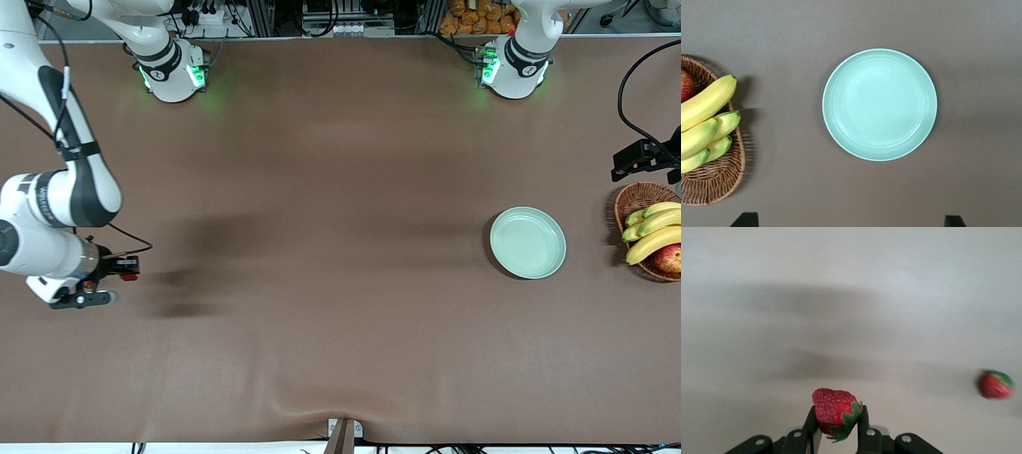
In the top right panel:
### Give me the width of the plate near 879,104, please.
20.1 centimeters.

